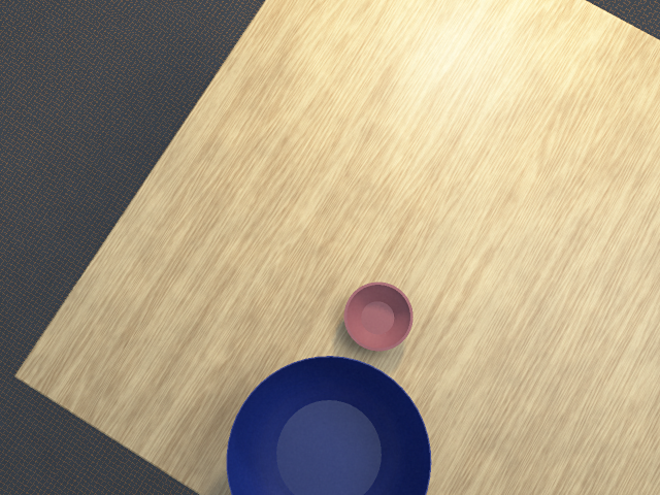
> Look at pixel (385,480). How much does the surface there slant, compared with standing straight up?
approximately 50°
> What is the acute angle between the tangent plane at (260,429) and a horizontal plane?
approximately 49°
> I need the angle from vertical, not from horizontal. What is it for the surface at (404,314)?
approximately 42°
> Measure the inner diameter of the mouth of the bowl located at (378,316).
approximately 7.7 cm
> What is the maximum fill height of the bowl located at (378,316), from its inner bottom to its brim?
approximately 2.0 cm
